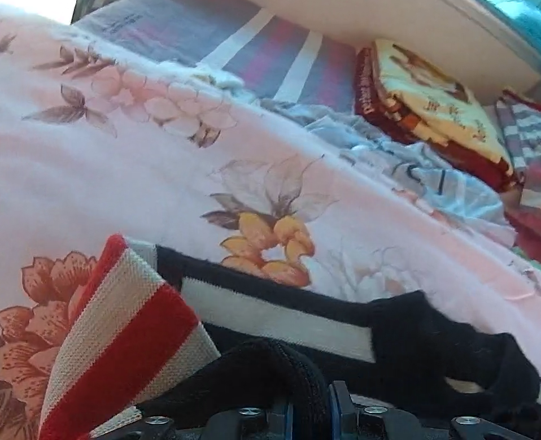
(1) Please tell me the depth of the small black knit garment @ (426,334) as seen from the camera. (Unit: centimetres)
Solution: 22.6 cm from the camera.
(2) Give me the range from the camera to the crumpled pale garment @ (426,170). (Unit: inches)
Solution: It's 32.5 in away.
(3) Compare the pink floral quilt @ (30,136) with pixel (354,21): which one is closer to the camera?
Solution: Should be the pink floral quilt @ (30,136).
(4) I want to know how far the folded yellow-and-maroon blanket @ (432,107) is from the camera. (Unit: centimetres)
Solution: It's 108.0 cm away.
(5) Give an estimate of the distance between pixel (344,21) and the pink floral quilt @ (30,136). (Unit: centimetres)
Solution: It's about 151.1 cm.
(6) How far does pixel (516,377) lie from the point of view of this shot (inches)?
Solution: 9.4 in or so.
